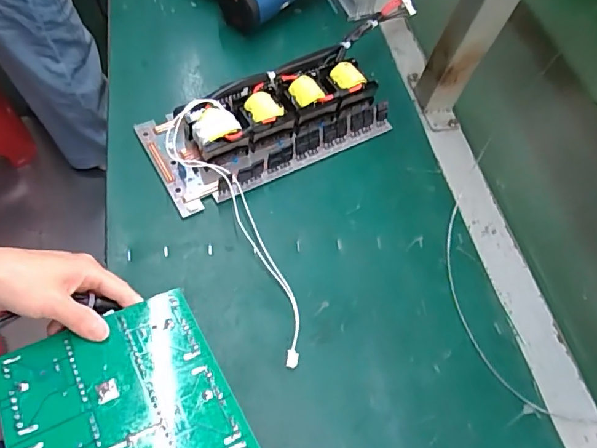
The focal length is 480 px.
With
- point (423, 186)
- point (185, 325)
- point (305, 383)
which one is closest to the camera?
point (185, 325)

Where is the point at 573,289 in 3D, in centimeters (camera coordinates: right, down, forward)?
(29.1, 6.8, 55.1)

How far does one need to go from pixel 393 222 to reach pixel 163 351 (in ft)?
0.985

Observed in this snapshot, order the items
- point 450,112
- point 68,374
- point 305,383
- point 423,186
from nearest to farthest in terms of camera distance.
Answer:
point 68,374 < point 305,383 < point 423,186 < point 450,112

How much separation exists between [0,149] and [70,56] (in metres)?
0.392

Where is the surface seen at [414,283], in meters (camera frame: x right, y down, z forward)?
(0.118, 0.060, 0.518)

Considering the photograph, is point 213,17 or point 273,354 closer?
point 273,354

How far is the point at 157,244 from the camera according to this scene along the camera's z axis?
1.602ft

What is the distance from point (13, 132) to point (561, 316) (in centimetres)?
130.9

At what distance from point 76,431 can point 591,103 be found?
732mm

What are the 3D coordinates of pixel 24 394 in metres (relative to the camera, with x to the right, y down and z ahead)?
(-0.181, 0.112, 0.308)

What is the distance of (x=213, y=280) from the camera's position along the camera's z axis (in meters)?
0.486

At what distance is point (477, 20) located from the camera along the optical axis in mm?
520

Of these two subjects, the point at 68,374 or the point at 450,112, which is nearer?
the point at 68,374

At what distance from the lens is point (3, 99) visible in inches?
47.81

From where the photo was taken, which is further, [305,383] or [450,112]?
[450,112]

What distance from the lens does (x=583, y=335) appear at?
0.526 m

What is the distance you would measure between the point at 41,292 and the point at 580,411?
479 mm

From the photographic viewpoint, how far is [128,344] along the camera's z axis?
1.128 feet

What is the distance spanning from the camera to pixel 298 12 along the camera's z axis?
27.93 inches

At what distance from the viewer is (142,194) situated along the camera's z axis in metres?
0.514

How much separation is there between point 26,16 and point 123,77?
1.501 feet

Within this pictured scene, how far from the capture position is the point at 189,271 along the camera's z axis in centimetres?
48.7
